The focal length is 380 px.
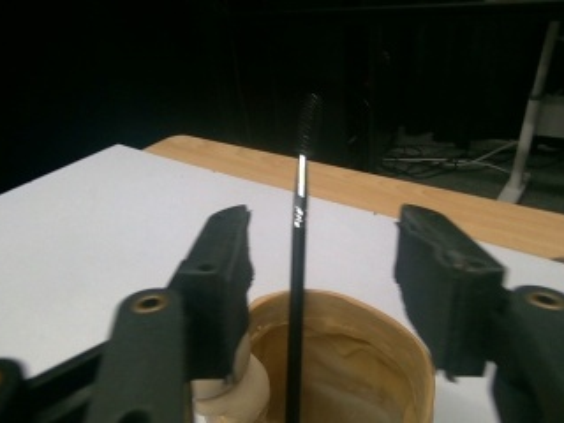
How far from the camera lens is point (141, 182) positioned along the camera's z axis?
0.441 metres

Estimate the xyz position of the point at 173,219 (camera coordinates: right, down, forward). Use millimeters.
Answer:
(-102, 7, 366)

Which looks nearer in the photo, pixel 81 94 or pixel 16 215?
pixel 16 215

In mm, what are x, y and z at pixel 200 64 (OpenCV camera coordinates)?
(-258, -465, 1212)

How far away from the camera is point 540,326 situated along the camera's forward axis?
61 mm

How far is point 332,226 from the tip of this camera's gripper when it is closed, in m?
0.218

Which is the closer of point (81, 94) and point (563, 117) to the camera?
point (81, 94)

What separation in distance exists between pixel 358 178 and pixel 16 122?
2.327ft

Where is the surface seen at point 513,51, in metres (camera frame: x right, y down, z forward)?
(0.969, -0.667, 1.566)

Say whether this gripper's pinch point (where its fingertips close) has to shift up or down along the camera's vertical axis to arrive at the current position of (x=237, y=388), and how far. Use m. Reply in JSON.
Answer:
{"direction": "down", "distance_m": 0.048}

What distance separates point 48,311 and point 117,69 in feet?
2.709

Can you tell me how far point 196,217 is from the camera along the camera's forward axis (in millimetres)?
366

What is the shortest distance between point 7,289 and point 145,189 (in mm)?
164

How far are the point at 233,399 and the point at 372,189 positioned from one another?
319mm

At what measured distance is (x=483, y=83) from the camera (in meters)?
1.679

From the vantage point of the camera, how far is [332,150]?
5.285 feet

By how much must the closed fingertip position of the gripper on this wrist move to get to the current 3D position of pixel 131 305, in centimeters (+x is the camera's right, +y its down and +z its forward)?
(-3.7, 1.0, -4.6)

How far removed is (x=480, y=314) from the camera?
0.074 metres

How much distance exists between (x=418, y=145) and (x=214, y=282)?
2.096m

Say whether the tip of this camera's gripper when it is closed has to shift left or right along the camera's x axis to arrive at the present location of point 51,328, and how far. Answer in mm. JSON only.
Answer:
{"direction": "left", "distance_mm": 168}

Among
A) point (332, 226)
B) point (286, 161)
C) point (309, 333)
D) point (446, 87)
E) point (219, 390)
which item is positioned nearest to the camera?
point (219, 390)

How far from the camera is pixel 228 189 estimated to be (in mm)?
406

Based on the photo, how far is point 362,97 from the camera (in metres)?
1.523

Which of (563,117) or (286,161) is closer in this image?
(286,161)

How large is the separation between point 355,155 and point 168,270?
1.445 m

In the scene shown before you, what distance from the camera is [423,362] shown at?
0.119 m

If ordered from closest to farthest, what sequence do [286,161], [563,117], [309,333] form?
[309,333]
[286,161]
[563,117]
